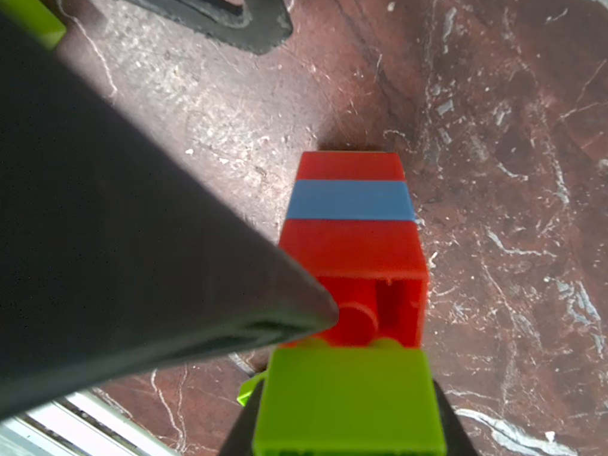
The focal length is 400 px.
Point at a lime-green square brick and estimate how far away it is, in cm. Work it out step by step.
Position in the image: (348, 428)
Edge pixels: (253, 440), (444, 440)
Apparent size = 444 − 253 = 191 px
True size ≈ 3.2 cm
Distance = focal length × true size ÷ apparent size = 400 × 3.2 ÷ 191 = 6.7 cm
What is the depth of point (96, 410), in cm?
24.8
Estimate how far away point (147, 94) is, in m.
0.17
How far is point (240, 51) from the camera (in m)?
0.16
